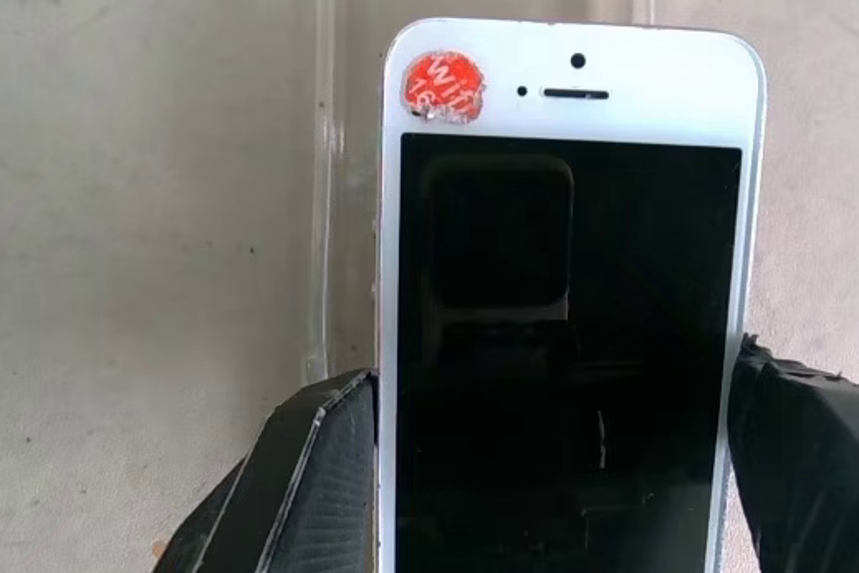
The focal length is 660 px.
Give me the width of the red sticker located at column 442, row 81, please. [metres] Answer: around 0.011 m
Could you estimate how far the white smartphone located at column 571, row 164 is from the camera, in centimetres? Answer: around 9.6 cm
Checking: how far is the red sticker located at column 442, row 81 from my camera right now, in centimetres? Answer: around 9.4 cm
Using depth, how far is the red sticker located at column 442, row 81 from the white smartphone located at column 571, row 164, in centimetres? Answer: around 2.2 cm
